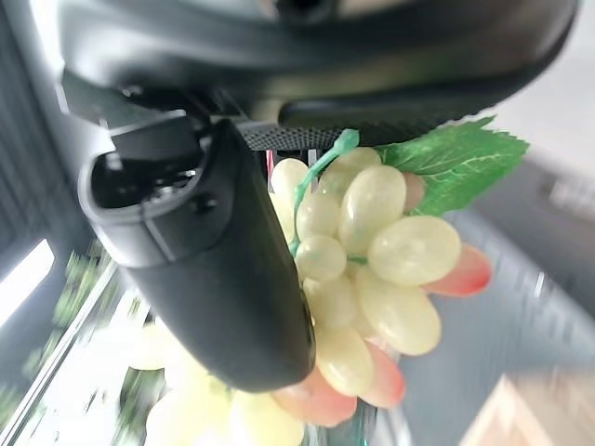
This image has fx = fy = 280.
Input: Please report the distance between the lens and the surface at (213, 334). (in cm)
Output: 7.4 centimeters
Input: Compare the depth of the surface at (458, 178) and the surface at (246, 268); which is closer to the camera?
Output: The surface at (246, 268)
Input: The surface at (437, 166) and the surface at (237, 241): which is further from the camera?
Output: The surface at (437, 166)
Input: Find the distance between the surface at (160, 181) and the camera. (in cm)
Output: 6.1 centimeters
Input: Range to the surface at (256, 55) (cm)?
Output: 4.5 centimeters
